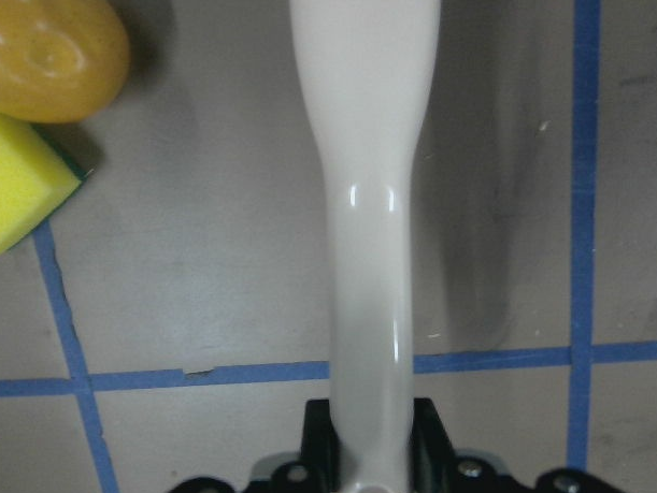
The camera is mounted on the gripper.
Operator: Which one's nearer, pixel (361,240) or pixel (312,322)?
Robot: pixel (361,240)
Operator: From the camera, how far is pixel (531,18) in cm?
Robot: 19.3
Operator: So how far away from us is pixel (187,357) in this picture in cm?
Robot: 24.6
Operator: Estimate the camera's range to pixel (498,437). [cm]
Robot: 24.5
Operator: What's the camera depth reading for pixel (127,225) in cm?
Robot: 22.9
